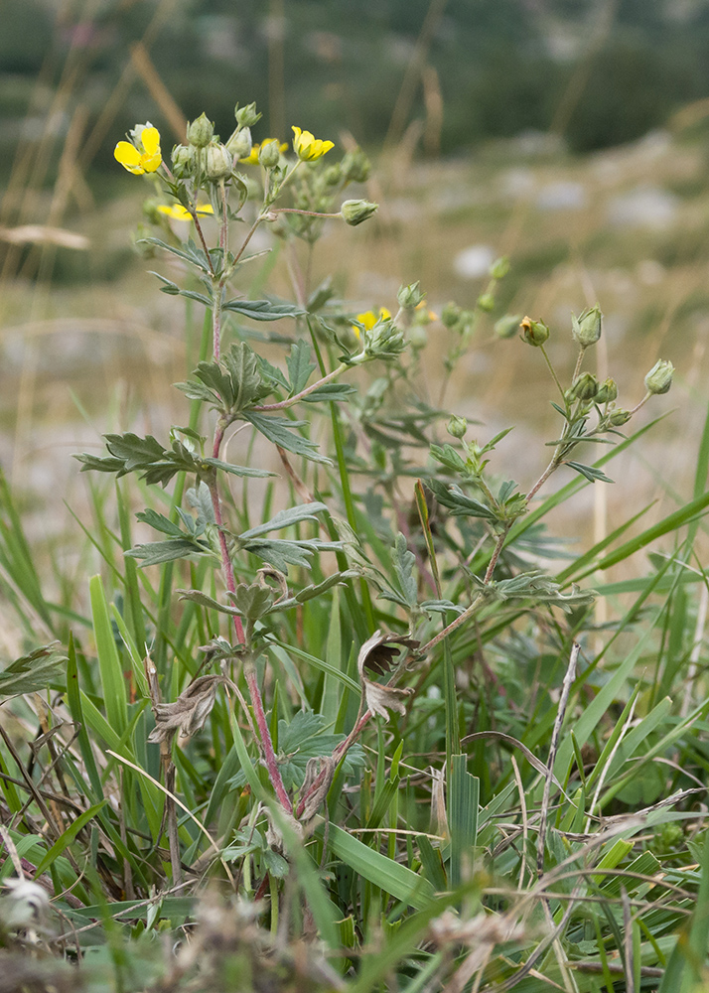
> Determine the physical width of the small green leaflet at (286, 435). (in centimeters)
0.6 centimetres.
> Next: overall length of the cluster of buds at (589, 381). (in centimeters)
3.2 centimetres.
